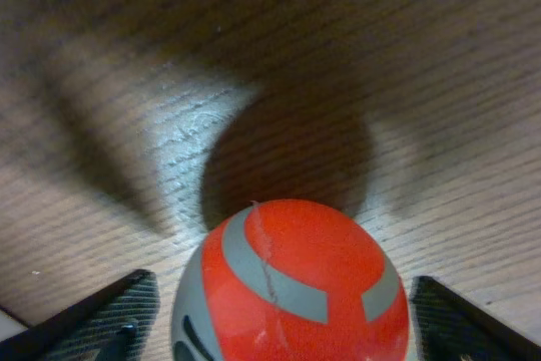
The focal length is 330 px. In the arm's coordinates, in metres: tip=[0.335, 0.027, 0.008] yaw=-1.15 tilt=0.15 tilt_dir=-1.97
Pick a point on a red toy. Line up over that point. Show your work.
Red toy: pixel (292, 292)
Where the gripper would land: (275, 247)
Offset right in the image ≈ 0.000 m
Offset up in the image ≈ 0.029 m, after correcting for the viewing angle (in raw pixels, the point is below the landing spot)
Image right, in the arm's axes = (cos(yaw), sin(yaw)) = (cos(-1.15), sin(-1.15)) = (0.408, -0.913)
Image up, in the arm's axes = (-sin(yaw), cos(yaw)) = (0.913, 0.408)
Move = offset right · image right + offset up · image up = 0.000 · (0.408, -0.913) + 0.029 · (0.913, 0.408) = (0.026, 0.012) m
New position = tip + move = (0.335, 0.027) + (0.026, 0.012) = (0.361, 0.039) m
Distance to move = √(0.026² + 0.012²) = 0.029 m
Lined up to begin with (within 0.02 m)? 0.029 ≥ 0.02, so no
